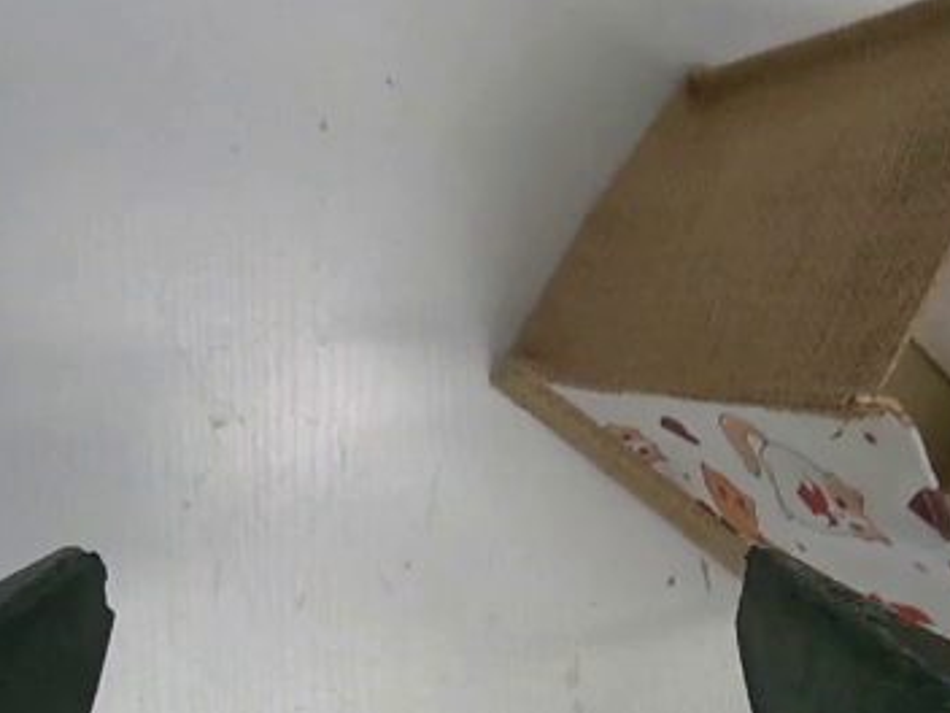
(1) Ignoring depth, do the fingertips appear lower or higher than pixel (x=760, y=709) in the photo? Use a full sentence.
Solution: In the photo, the fingertips appear higher than pixel (x=760, y=709).
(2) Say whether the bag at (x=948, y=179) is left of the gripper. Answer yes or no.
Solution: No.
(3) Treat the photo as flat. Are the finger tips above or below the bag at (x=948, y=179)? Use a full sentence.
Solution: The finger tips appear below the bag at (x=948, y=179) in the photo.
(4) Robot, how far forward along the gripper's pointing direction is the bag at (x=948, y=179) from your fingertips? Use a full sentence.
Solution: The bag at (x=948, y=179) lies ahead of the gripper tips, along the gripper axis, by 120 mm.
